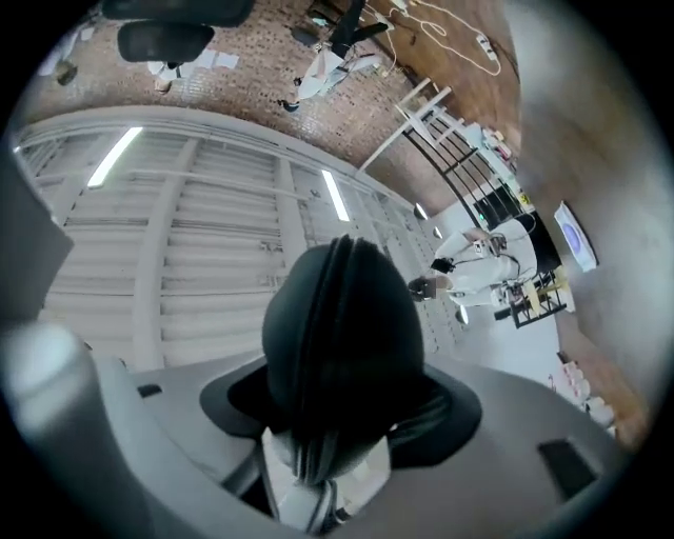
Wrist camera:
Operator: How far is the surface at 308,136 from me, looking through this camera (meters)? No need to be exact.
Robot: 2.73
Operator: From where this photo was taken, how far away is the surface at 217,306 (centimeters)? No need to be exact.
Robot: 143
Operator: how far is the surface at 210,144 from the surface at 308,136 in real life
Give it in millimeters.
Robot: 1940
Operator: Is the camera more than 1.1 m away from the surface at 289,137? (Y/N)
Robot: Y.
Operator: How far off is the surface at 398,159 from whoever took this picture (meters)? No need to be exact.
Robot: 3.62
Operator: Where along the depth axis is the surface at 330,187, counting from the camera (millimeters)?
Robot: 2521
